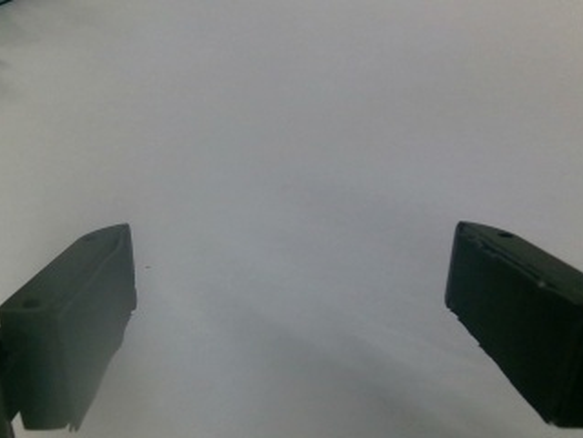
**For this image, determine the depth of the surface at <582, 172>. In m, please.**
It's about 0.187 meters away.

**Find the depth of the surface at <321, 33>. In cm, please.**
27.8 centimeters.

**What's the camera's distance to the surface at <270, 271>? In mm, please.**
About 157 millimeters.

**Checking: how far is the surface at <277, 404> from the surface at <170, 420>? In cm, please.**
approx 3.4 centimeters

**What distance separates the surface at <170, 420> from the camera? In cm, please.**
12.2 centimeters or so.

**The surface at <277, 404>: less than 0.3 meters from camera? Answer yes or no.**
yes

